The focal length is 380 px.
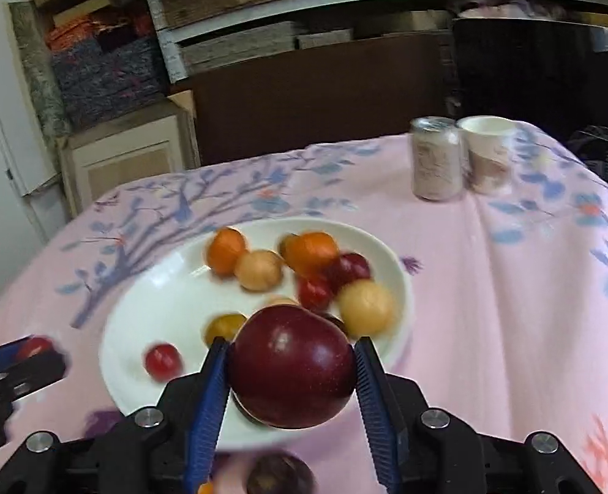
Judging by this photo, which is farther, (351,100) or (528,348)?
(351,100)

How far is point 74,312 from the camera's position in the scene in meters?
0.384

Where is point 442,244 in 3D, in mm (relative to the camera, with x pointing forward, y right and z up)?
(364, 140, 3)

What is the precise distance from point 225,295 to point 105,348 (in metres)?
0.124

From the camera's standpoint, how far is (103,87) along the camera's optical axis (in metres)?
1.286

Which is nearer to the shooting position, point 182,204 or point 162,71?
point 182,204

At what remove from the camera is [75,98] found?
1.318 meters

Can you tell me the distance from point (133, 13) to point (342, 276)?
1.734 metres

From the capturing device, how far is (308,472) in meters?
0.187

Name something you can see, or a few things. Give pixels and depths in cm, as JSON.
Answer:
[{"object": "drink can", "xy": [436, 168], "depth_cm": 41.0}, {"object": "dark red plum", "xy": [290, 370], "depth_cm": 10.2}, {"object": "pink deer-print cloth", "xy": [567, 324], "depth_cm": 22.9}, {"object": "paper cup", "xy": [488, 162], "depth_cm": 39.7}]

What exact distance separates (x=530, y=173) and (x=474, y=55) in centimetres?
66.8

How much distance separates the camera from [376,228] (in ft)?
1.347

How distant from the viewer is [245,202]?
1.721 ft

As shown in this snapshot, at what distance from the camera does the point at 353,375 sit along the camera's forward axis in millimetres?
108

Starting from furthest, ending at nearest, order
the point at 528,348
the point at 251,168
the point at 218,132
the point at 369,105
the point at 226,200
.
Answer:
the point at 218,132, the point at 369,105, the point at 251,168, the point at 226,200, the point at 528,348

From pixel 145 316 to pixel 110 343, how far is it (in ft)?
0.176

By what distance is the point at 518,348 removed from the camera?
0.234 meters

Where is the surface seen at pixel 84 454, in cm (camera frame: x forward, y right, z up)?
(6.2, -4.7, -4.5)
